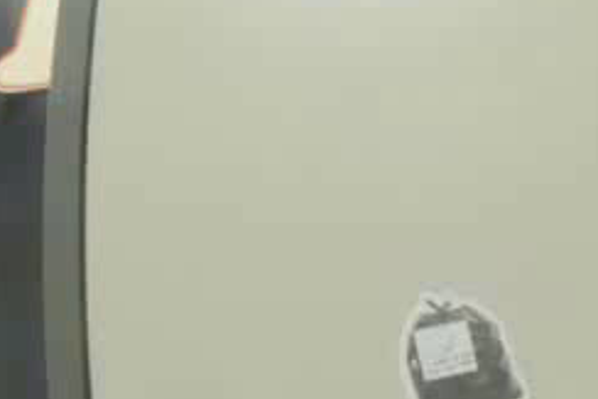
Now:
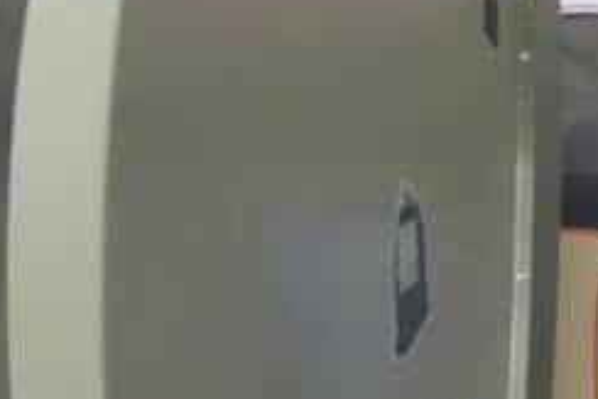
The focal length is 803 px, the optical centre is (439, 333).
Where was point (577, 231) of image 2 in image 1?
out of view
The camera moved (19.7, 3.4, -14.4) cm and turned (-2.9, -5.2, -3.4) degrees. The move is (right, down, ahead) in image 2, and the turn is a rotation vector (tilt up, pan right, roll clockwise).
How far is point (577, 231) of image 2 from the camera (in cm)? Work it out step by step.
In image 1: out of view, so can't triangulate
Estimated depth ≈ 79.9 cm
